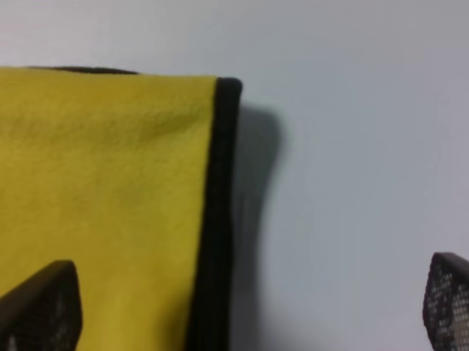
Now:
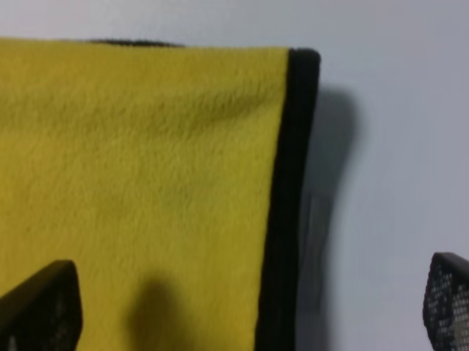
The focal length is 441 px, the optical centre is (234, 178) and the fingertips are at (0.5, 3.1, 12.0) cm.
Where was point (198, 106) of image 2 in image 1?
[143, 122]
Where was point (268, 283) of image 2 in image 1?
[203, 266]
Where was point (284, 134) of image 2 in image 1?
[214, 146]
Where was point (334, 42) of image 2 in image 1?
[260, 71]
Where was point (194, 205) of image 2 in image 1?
[143, 204]
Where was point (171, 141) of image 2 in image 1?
[123, 151]
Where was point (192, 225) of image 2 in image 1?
[141, 220]
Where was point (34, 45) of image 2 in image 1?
[8, 71]
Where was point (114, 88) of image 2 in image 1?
[74, 108]
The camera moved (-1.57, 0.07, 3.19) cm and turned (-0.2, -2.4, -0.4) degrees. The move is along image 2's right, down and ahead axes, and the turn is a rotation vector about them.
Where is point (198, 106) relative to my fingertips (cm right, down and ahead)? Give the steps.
Match in image 1: (143, 122)
Lens distortion: small
Without the rotation = (143, 122) rotated by (0.2, 2.4, 0.4) degrees = (162, 120)
Shift in x = 162 - 198 = -36 px
Pixels from centre = 162 - 234 = -72 px
Depth = (focal length * move right - pixels from centre * move ahead) / shift = (441 * (-1.57) - (-72) * 3.19) / (-36) = (-692.37 - (-229.68)) / (-36) = -462.69 / (-36) = 12.9 cm
Right of the camera = (x - centre x) * depth / focal length = (198 - 234) * 12.9 / 441 = -1.1 cm
Down from the camera = (y - centre y) * depth / focal length = (106 - 178) * 12.9 / 441 = -2.1 cm
Offset = (right, down, depth) - fingertips = (-1.1, -2.1, 12.9) - (0.5, 3.1, 12.0) = (-1.6, -5.2, 0.9) cm
Would closing now pinch that exact spot? no
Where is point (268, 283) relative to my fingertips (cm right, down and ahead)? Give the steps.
Match in image 1: (203, 266)
Lens distortion: small
Without the rotation = (203, 266) rotated by (0.2, 2.4, 0.4) degrees = (221, 264)
Shift in x = 221 - 268 = -47 px
Pixels from centre = 221 - 234 = -13 px
Depth = (focal length * move right - pixels from centre * move ahead) / shift = (441 * (-1.57) - (-13) * 3.19) / (-47) = (-692.37 - (-41.47)) / (-47) = -650.9 / (-47) = 13.8 cm
Right of the camera = (x - centre x) * depth / focal length = (268 - 234) * 13.8 / 441 = 1.1 cm
Down from the camera = (y - centre y) * depth / focal length = (283 - 178) * 13.8 / 441 = 3.3 cm
Offset = (right, down, depth) - fingertips = (1.1, 3.3, 13.8) - (0.5, 3.1, 12.0) = (0.6, 0.2, 1.8) cm
Would closing now pinch that exact spot? no
